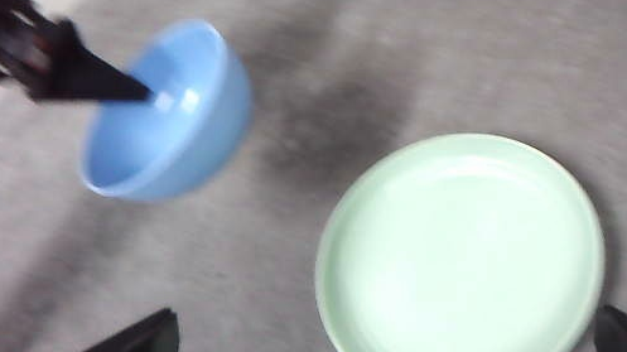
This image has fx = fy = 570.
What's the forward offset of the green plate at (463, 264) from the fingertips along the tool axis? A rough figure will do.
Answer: 26 cm
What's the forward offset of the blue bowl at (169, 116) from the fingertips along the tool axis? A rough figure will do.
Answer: 34 cm
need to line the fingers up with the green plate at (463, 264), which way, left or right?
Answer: Right
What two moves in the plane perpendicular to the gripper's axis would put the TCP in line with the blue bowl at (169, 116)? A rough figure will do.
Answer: Left by 17 cm, down by 4 cm
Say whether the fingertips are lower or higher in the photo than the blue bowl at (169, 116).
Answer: Lower
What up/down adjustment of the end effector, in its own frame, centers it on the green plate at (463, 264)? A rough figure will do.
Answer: Down by 13 cm
